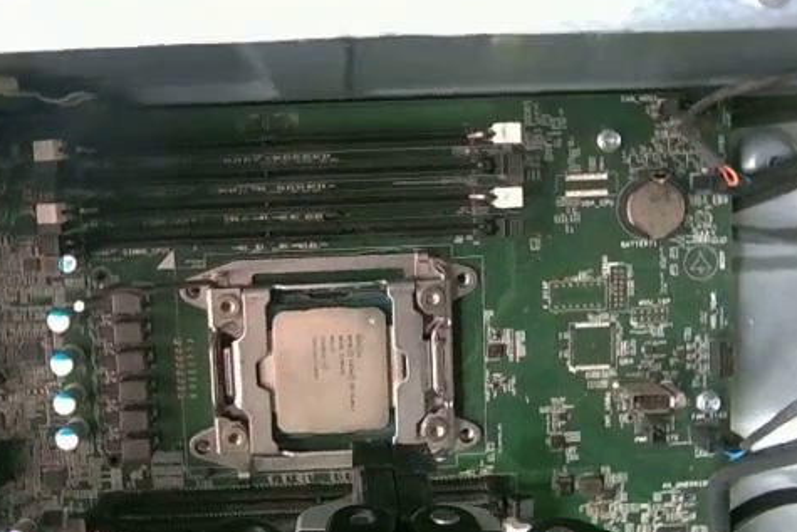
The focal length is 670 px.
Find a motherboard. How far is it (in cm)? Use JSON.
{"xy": [156, 309], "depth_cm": 23.7}
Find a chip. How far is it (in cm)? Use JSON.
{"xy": [328, 375], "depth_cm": 23.1}
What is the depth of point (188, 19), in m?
0.081
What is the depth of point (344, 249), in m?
0.236
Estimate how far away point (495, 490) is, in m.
0.239
